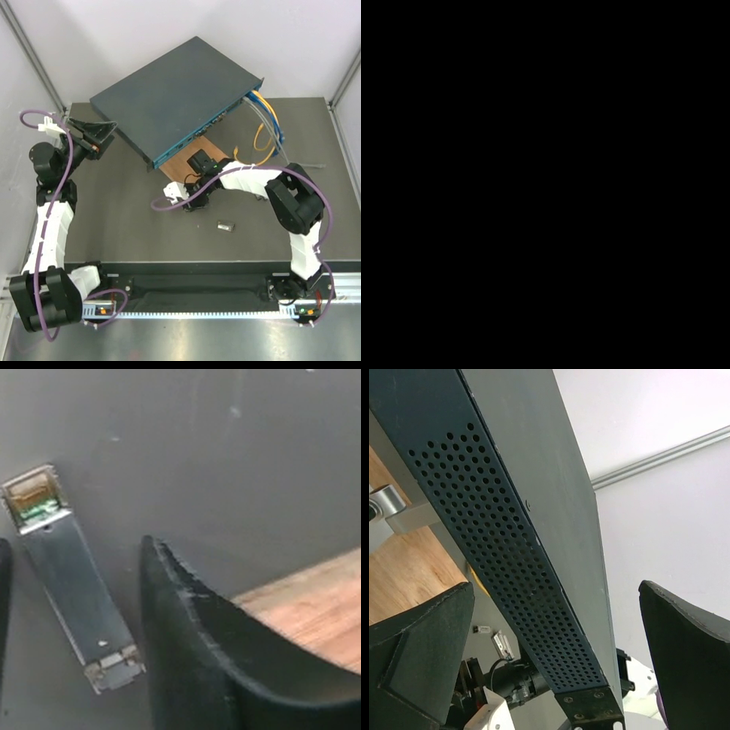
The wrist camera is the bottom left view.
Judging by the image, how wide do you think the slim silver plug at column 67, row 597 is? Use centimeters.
Around 1.4 cm across.
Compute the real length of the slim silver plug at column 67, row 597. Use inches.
My estimate is 2.4 in.
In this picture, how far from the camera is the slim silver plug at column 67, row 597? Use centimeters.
Somewhere near 15.4 cm.
